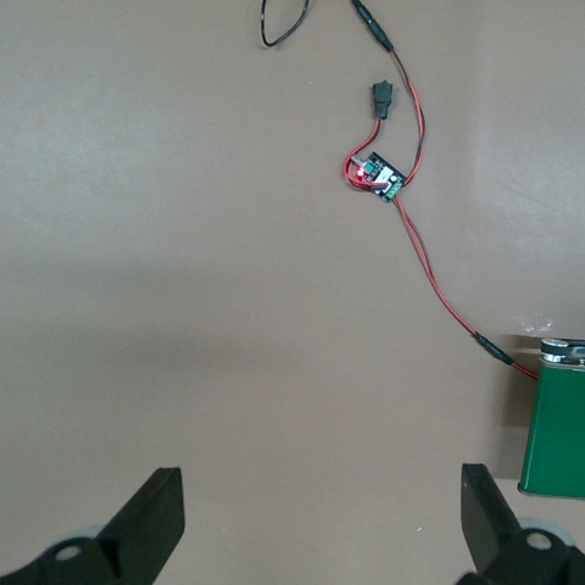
For the arm to point straight at the small circuit board at column 373, row 171, its up/down shift in the gripper's own frame is 17.2 centimetres up.
To be in line with the small circuit board at column 373, row 171, the fingertips should slide 3.1 centimetres right.
In the pointing direction, the distance still to close between the jaws and the small circuit board at column 373, row 171 is 38.5 centimetres.
